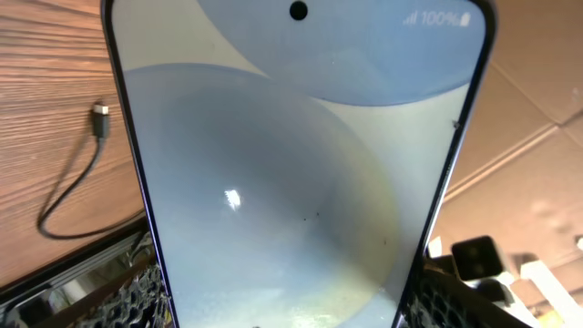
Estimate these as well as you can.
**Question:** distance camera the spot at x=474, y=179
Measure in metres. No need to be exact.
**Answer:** 0.83 metres

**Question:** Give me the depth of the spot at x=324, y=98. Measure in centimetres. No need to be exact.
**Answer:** 6 centimetres

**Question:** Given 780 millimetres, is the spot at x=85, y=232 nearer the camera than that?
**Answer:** yes

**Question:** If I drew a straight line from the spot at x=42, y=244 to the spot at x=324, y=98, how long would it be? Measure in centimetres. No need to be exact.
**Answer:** 41 centimetres

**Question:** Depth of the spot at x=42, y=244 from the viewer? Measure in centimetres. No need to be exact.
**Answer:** 33 centimetres

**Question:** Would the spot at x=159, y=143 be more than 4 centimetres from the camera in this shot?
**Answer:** yes

